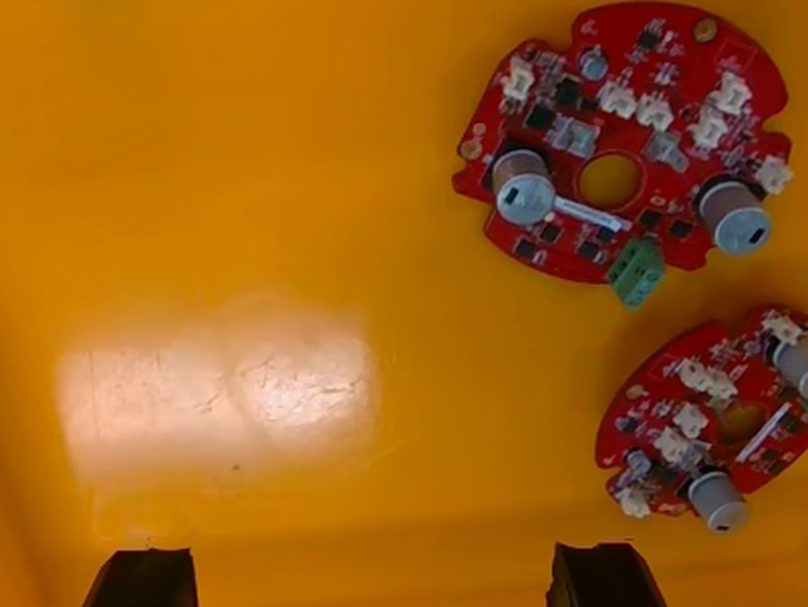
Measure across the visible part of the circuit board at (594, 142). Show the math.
True span ≈ 9.0 cm
Opposite edges: (460, 149), (782, 133)
Span in pixels = √((782 - 460)² + (149 - 133)²) = 322 px
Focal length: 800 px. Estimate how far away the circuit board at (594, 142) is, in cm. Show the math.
Depth = focal length · true span / span in pixels = 800 · 9.0 / 322 = 22.4 cm
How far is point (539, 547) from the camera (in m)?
0.30
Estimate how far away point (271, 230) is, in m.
0.24
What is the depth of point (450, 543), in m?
0.30
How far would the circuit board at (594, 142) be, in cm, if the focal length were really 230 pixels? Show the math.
Depth = focal length · true span / span in pixels = 230 · 9.0 / 322 = 6.4 cm
